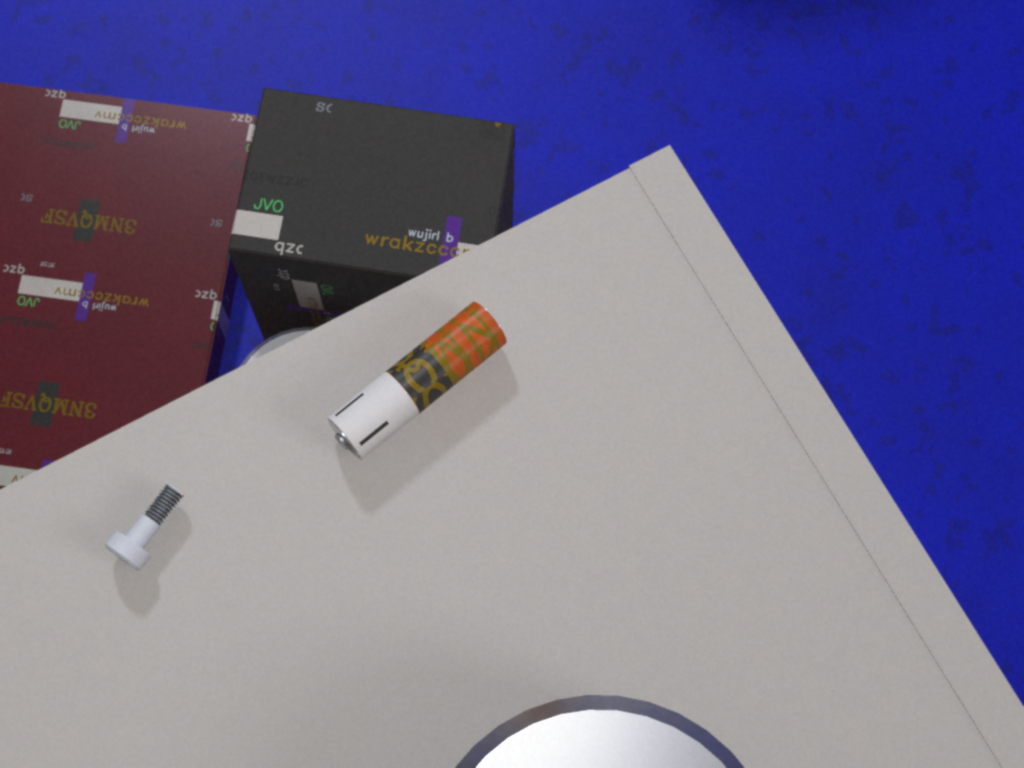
Compute the depth of the bolt seen at (x=143, y=530) in camera coordinates. Answer in mm. Roughly is fine.
=> The photo places the bolt seen at (x=143, y=530) at a depth of 448 millimetres.
Range to the battery seen at (x=417, y=380)? Answer in mm. Roughly is fine.
=> The depth of the battery seen at (x=417, y=380) is 455 millimetres.
distance camera the spot at pixel (x=190, y=156)
Answer in mm. Roughly is fine.
=> The spot at pixel (x=190, y=156) has a depth from the camera of 802 millimetres.
Checking: how far is the spot at pixel (x=525, y=198) from my camera right now? Answer in mm. Roughly is fine.
=> The photo places the spot at pixel (x=525, y=198) at a depth of 825 millimetres.
From the camera, how far is the spot at pixel (x=341, y=203)? Answer in mm. Roughly is fine.
=> The photo places the spot at pixel (x=341, y=203) at a depth of 631 millimetres.
